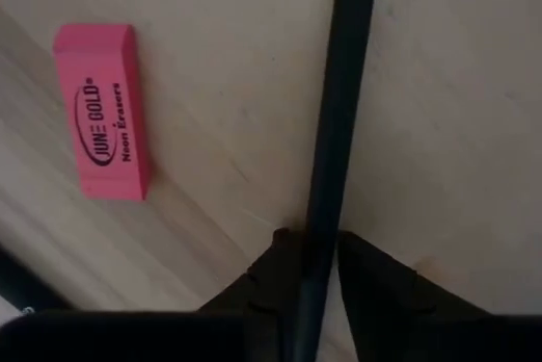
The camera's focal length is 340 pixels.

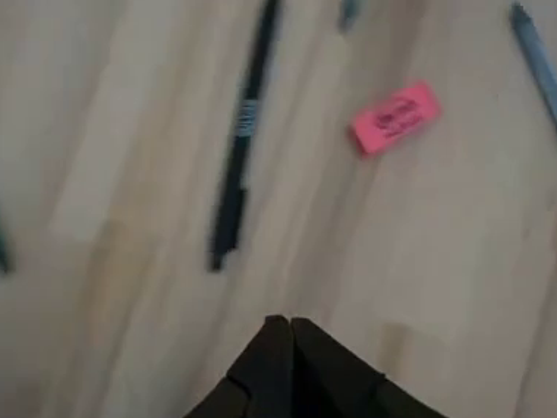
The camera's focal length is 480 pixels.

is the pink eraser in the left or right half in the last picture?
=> Right.
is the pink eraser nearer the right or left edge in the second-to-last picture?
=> Left.
